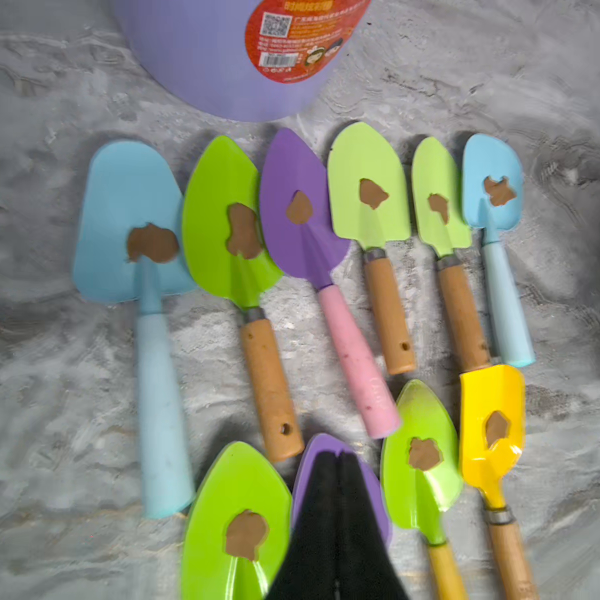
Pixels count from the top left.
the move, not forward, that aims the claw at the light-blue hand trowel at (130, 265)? Left 135 mm and up 1 mm
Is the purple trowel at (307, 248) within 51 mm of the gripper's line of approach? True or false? True
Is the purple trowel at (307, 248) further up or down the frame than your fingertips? Up
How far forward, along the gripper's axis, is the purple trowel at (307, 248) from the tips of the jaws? 174 mm
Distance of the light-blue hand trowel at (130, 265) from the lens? 214 mm
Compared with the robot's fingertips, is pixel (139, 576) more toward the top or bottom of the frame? Bottom
